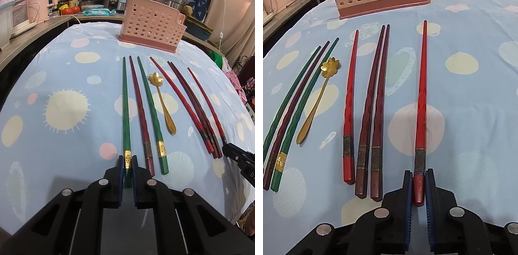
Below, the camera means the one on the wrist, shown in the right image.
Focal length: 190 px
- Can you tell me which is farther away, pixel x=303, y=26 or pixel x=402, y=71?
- Pixel x=303, y=26.
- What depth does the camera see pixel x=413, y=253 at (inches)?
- 3.8in.
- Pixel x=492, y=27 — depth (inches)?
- 7.8in.
